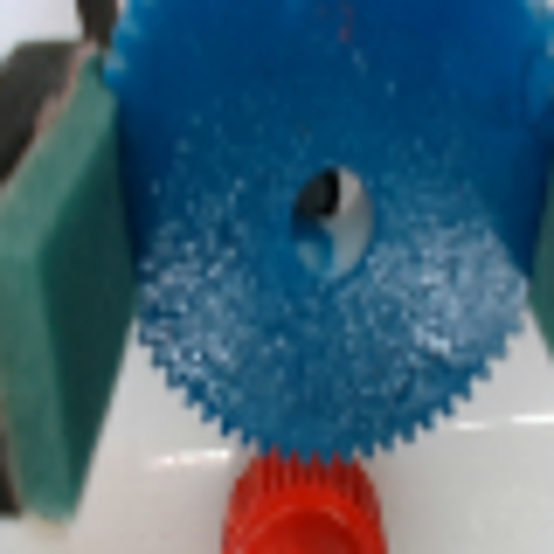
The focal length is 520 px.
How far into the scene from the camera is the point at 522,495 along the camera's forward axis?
14.32 inches

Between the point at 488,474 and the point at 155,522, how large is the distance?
9.72 inches

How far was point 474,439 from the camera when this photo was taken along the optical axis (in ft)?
1.140

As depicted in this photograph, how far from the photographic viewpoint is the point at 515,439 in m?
0.350

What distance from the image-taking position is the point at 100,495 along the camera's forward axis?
1.127ft

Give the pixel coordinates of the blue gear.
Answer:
(231, 315)

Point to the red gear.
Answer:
(308,522)

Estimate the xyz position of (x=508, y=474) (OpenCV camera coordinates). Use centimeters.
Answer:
(17.3, 14.8, 35.7)

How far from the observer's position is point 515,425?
34.7cm

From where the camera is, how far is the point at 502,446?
0.351 m

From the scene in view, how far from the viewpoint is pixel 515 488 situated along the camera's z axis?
14.22 inches

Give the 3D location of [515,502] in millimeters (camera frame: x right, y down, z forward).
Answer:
(185, 175, 365)

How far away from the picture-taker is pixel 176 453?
33.9 centimetres
